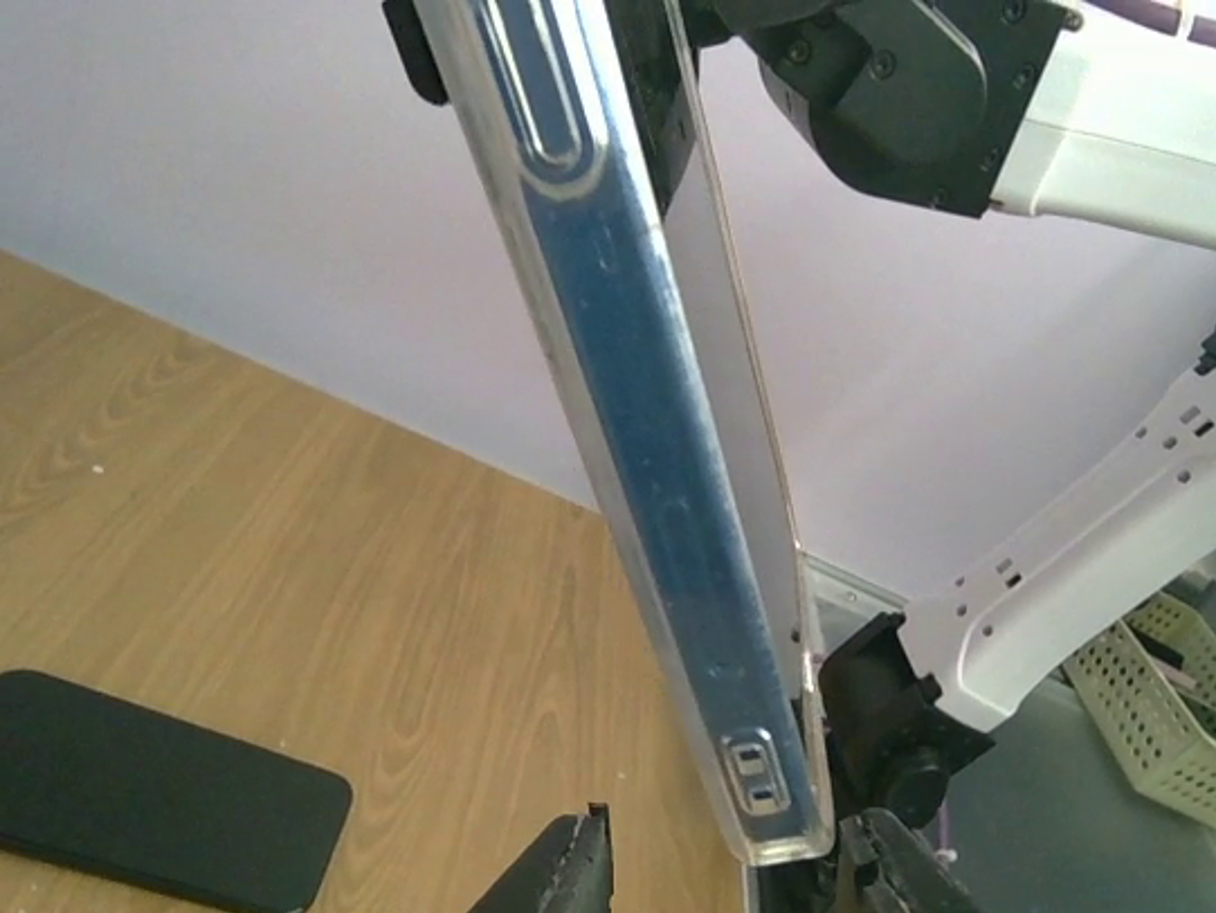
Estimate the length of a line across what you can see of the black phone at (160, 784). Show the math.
Physical span ≈ 7.1 cm
Edges: (128, 882), (182, 720)
Span in pixels = √((182 - 128)² + (882 - 720)²) = 171 px
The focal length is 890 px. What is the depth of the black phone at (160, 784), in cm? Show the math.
Depth = focal length · physical span / span in pixels = 890 · 7.1 / 171 = 37.0 cm
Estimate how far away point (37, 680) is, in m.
0.358
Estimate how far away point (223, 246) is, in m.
0.607
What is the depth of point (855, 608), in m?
0.773
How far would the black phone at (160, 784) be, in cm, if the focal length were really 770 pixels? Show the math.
Depth = focal length · physical span / span in pixels = 770 · 7.1 / 171 = 32.0 cm
